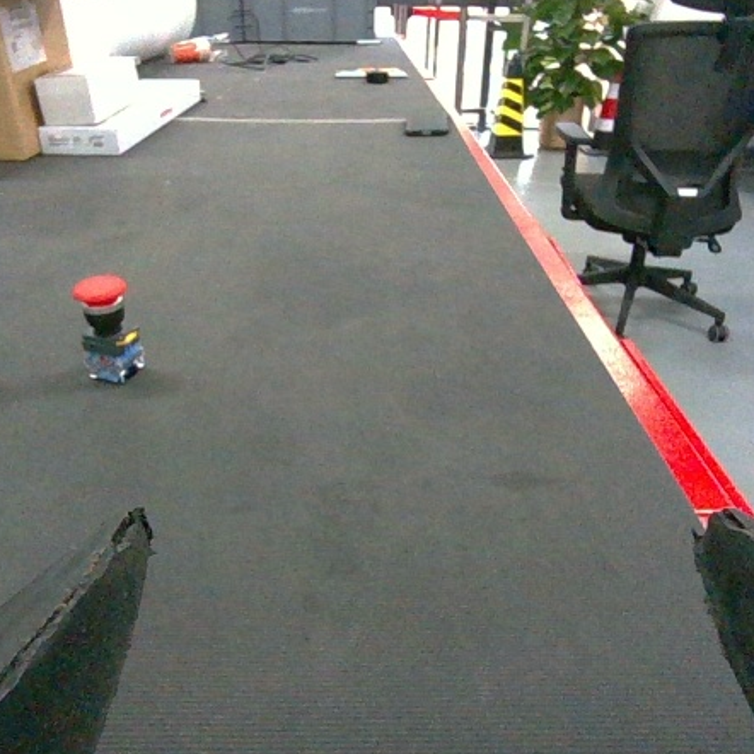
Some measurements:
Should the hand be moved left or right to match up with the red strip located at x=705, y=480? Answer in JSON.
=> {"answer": "right"}
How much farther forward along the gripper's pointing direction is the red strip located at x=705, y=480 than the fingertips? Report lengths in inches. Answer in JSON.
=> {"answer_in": 11.2}
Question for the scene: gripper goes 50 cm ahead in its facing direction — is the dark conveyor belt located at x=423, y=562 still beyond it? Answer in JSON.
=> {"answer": false}
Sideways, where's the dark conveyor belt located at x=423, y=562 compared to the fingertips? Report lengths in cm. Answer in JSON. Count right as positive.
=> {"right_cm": 2.4}
